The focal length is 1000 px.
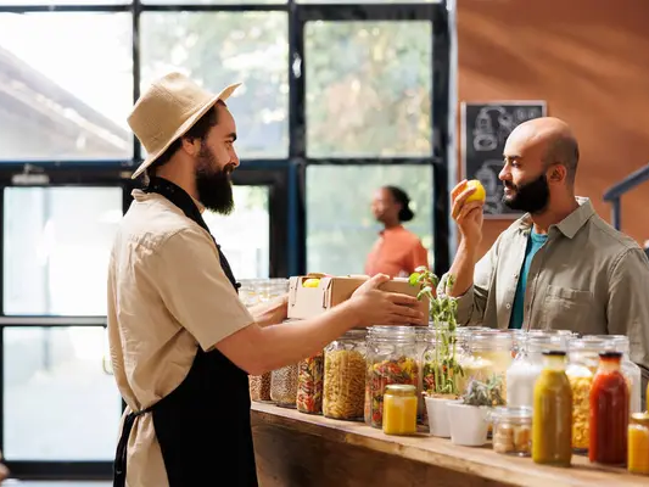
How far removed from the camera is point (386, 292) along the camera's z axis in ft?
8.09

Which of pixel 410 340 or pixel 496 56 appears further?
pixel 496 56

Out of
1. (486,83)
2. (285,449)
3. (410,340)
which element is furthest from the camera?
(486,83)

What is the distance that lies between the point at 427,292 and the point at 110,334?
80 centimetres

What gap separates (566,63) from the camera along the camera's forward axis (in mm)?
6548

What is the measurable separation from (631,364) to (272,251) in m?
4.80

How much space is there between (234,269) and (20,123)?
5.76 ft

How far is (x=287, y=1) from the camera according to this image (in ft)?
22.1

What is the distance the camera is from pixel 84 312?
6.76 m

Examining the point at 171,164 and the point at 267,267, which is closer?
the point at 171,164

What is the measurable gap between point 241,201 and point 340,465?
4.37 metres

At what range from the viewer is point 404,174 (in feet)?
22.1

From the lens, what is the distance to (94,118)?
22.3ft

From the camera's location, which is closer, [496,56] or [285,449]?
[285,449]

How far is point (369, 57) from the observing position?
22.3 feet

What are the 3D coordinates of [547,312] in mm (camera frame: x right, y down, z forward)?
(662, 204, 2974)

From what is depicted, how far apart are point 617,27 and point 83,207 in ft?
12.3

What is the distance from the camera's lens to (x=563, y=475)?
180 cm

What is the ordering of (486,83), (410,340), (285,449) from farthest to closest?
(486,83) → (285,449) → (410,340)

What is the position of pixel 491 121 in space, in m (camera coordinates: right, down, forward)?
(1.08, -0.79, 6.49)

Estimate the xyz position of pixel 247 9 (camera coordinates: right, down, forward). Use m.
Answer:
(-0.51, -1.57, 6.73)

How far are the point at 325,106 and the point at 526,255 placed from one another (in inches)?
149

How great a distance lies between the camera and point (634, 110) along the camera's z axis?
6.56m
